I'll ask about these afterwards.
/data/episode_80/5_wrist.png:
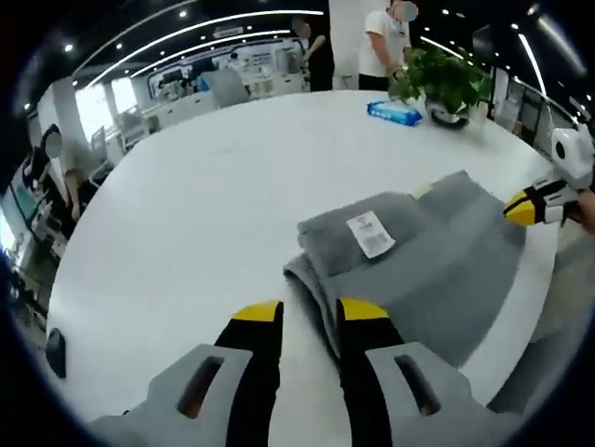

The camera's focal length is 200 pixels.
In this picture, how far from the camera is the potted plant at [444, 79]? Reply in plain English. The potted plant at [444, 79] sits about 38.3 cm away.
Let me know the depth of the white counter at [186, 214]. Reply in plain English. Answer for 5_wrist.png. I'd say 25.0 cm.
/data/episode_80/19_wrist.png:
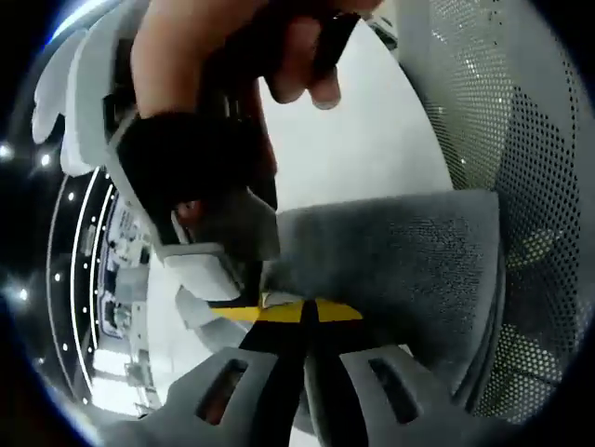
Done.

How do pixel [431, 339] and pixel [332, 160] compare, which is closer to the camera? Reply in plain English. Pixel [431, 339] is closer to the camera.
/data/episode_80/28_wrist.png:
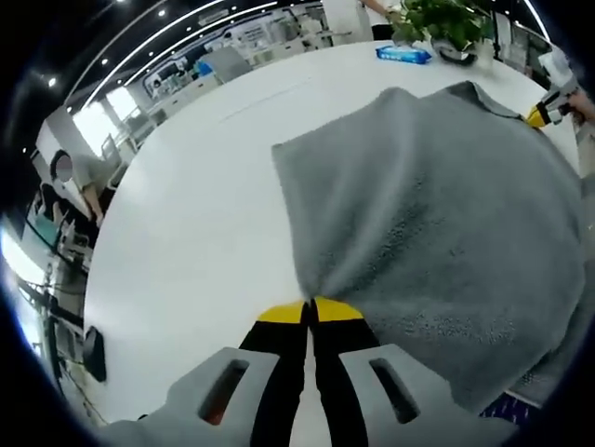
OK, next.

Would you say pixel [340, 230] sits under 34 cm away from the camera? Yes.
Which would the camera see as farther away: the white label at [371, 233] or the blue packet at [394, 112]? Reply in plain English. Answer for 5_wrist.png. The blue packet, I'd say.
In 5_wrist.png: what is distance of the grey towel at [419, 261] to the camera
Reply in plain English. 15.3 cm, roughly.
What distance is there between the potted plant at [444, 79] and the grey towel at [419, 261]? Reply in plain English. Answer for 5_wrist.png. ~62.0 cm
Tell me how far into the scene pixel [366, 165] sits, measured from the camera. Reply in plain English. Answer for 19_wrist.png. That's 14.8 cm.
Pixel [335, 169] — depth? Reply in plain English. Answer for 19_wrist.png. Approximately 16.8 cm.
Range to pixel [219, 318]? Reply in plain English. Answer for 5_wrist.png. Close to 14.8 cm.
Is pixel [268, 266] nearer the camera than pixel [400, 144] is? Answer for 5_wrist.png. Yes.
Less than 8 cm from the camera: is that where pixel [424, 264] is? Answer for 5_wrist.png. No.
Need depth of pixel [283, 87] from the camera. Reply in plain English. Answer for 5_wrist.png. Around 223.2 cm.
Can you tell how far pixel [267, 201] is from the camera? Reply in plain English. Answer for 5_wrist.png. I'd estimate 25.9 cm.
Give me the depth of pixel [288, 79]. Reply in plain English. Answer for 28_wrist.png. Around 44.3 cm.
